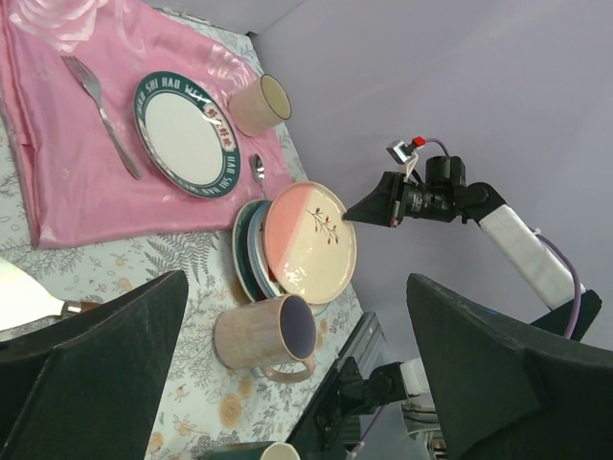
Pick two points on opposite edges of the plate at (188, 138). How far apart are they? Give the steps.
True size ≈ 19.7 cm
Edge pixels: (142, 80), (230, 190)
Size in pixels = √((230 - 142)² + (190 - 80)²) = 141 px
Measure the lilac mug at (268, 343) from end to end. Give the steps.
True size ≈ 13.6 cm
Edge pixels: (217, 355), (316, 333)
Size in pixels = √((316 - 217)² + (355 - 333)²) = 101 px
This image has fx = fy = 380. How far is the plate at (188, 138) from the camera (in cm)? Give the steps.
Depth = focal length × true size / size in pixels = 380 × 19.7 / 141 = 53.1 cm
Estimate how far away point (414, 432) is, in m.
0.97
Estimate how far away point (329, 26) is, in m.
0.82
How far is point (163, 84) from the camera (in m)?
0.55
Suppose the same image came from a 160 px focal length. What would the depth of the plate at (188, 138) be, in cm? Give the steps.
Depth = focal length × true size / size in pixels = 160 × 19.7 / 141 = 22.4 cm
